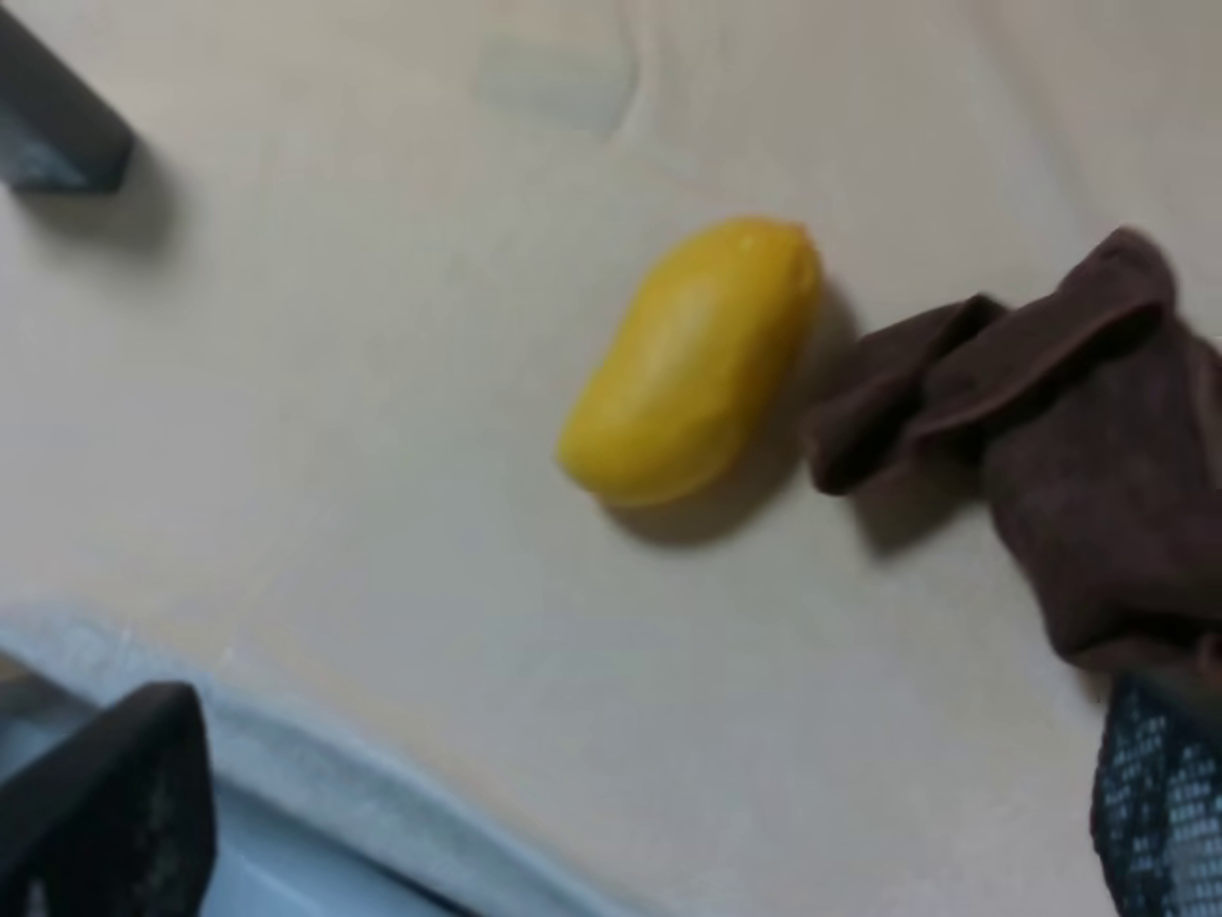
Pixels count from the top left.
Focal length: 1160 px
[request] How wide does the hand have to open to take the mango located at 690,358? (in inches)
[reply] 2.4in
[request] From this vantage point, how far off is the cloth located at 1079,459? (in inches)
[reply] 14.2in
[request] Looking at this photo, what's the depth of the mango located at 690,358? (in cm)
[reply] 39.3cm
